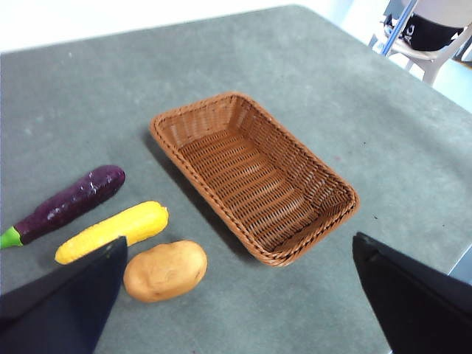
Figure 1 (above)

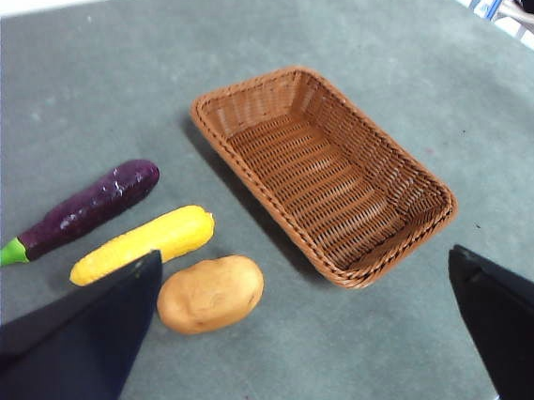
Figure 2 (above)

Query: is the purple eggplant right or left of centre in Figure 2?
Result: left
